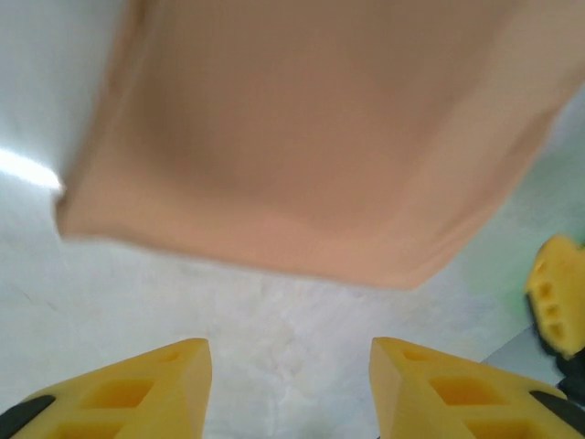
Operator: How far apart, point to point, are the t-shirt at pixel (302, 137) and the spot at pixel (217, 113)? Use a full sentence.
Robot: The straight-line distance between the t-shirt at pixel (302, 137) and the spot at pixel (217, 113) is 1.6 in.
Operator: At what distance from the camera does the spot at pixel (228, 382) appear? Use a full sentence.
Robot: The spot at pixel (228, 382) is at a depth of 11.0 in.
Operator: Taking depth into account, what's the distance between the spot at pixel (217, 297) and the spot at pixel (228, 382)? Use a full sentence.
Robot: A straight line from the spot at pixel (217, 297) to the spot at pixel (228, 382) would be 4.3 in long.
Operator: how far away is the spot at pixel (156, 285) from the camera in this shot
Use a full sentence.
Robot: By my estimate, the spot at pixel (156, 285) is 7.2 in from the camera.
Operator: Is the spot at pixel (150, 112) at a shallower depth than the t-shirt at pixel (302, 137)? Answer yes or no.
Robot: Yes
